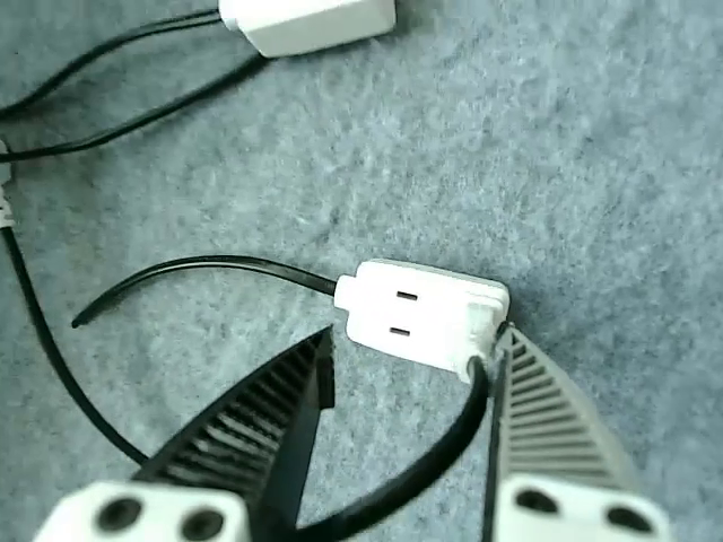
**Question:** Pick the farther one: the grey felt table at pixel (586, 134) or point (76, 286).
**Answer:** Point (76, 286)

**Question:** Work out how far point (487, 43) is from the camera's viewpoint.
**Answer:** 16.8 centimetres

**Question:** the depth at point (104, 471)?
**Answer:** 22.2 centimetres

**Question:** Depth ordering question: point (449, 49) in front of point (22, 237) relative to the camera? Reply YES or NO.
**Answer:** YES

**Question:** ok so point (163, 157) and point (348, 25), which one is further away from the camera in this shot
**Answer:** Point (163, 157)

